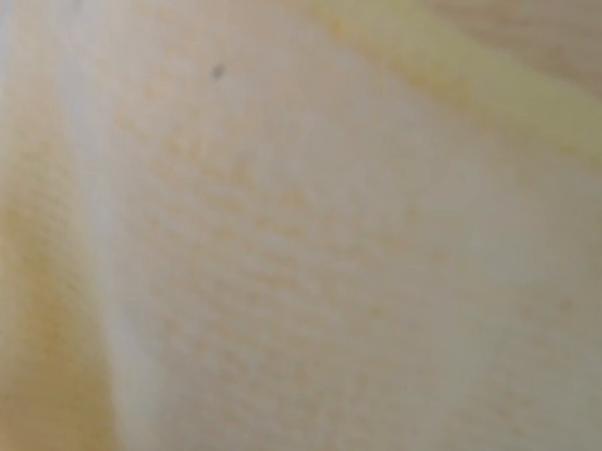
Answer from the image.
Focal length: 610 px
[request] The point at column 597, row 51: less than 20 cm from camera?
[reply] yep
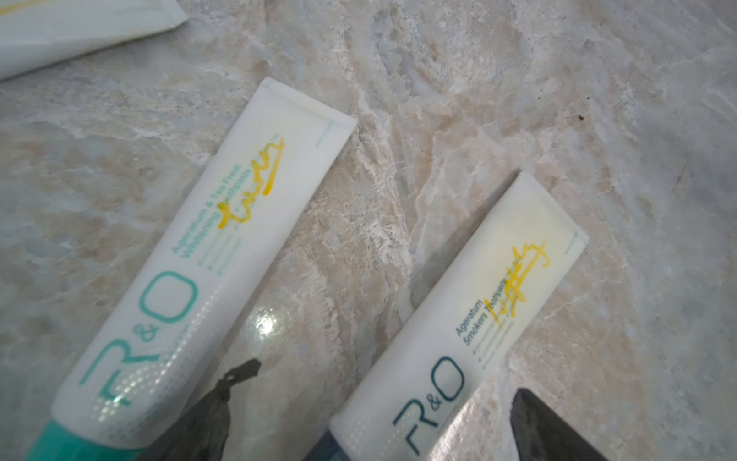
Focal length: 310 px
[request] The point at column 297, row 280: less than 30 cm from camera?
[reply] yep
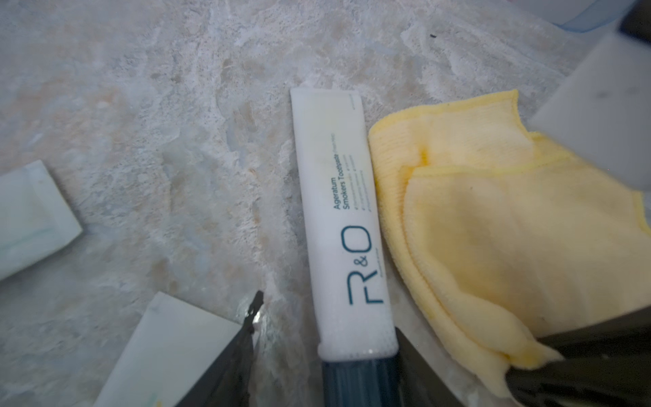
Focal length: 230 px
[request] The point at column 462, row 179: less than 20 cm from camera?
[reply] yep
